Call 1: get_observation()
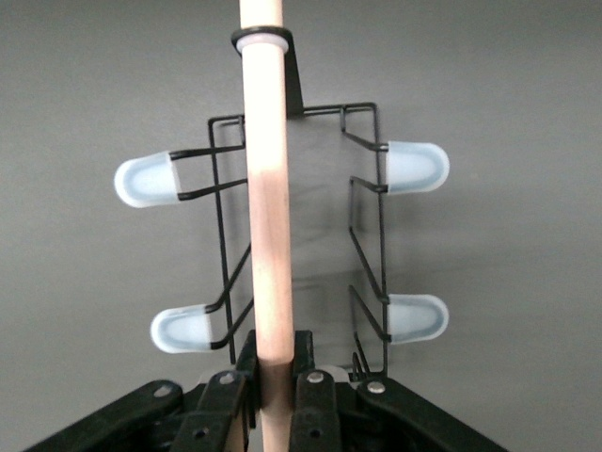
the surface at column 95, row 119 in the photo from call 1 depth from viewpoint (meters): 0.301
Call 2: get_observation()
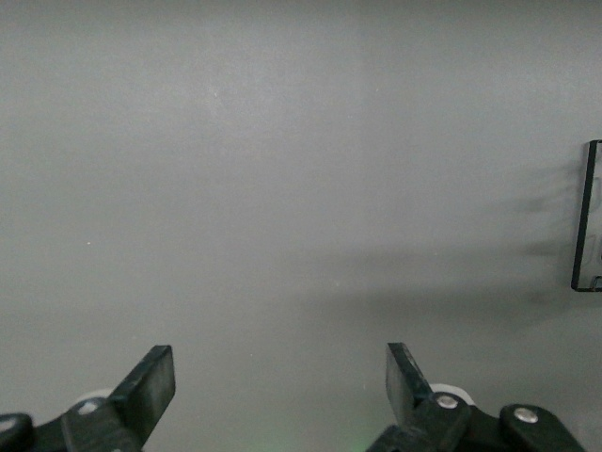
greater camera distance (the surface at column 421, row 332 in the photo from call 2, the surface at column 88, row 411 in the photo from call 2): surface at column 421, row 332 in the photo from call 2
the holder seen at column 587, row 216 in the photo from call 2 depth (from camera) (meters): 0.539
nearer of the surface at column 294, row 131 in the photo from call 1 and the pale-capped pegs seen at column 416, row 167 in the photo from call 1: pale-capped pegs seen at column 416, row 167 in the photo from call 1
